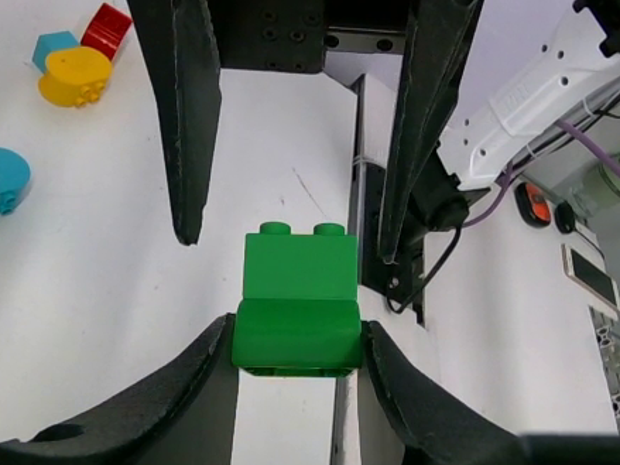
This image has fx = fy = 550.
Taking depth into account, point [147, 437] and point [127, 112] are 0.54 m apart.
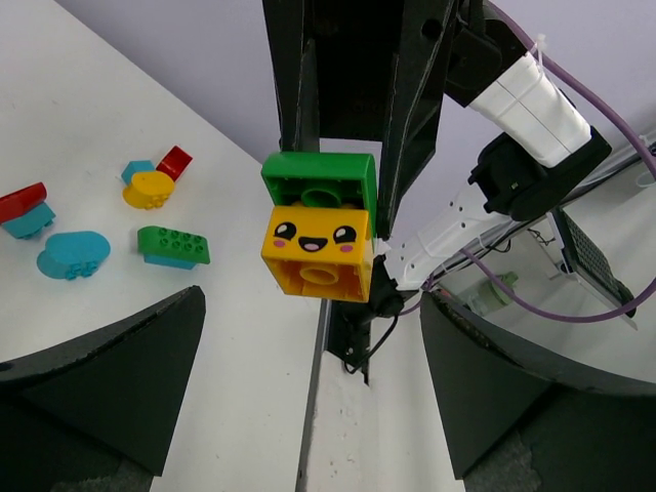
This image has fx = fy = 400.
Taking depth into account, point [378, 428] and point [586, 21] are 0.75 m apart.
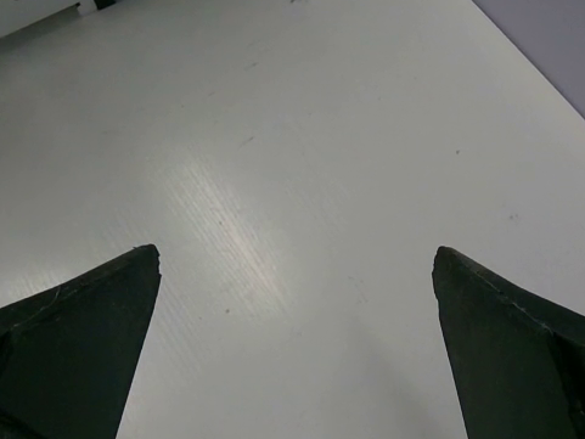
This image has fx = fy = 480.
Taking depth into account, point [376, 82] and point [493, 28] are 0.16 m apart.
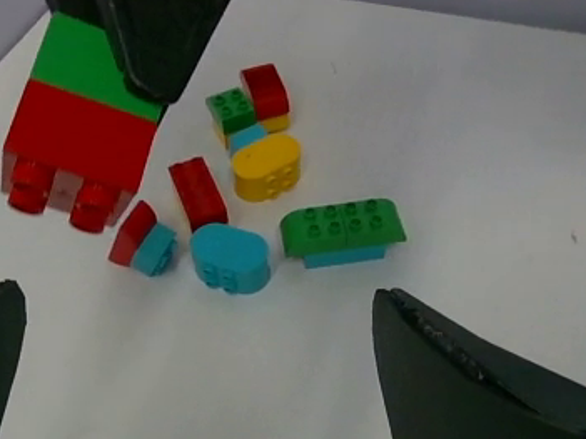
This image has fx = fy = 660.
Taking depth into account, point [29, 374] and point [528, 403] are 0.45 m apart.
